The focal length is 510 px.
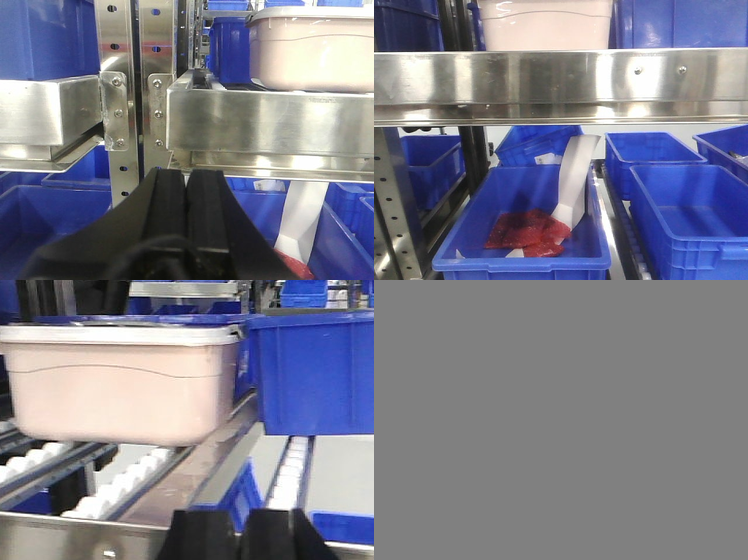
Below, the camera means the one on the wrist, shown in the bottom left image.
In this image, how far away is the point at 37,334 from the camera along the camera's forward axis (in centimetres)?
65.4

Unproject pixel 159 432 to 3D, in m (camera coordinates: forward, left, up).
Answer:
(0.662, 0.036, -0.017)

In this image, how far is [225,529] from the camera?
10.7 centimetres

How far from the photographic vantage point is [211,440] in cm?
60.5

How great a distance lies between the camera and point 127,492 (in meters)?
0.519

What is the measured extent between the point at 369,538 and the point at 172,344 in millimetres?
793

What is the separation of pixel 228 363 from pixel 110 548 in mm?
353

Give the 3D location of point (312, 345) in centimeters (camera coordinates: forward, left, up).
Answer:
(66.5, -16.7, 9.9)

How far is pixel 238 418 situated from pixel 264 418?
0.037 metres

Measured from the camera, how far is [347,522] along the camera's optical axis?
118.7 cm

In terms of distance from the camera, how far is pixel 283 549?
0.101m

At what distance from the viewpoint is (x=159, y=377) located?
25.03 inches

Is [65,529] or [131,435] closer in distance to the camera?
[65,529]

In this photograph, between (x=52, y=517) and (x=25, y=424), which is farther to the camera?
(x=25, y=424)

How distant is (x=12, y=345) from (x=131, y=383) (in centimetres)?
16.5

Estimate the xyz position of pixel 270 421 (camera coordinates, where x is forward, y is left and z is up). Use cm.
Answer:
(71.2, -11.7, -0.2)

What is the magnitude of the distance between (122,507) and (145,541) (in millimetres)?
119

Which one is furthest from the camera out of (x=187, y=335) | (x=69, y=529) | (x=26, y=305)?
(x=26, y=305)

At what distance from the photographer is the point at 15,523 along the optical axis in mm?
406

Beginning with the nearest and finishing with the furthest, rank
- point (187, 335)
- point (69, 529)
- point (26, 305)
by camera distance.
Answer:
1. point (69, 529)
2. point (187, 335)
3. point (26, 305)

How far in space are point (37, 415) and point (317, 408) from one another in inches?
14.99

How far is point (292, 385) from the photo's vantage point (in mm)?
688

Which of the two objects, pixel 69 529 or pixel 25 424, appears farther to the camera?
pixel 25 424
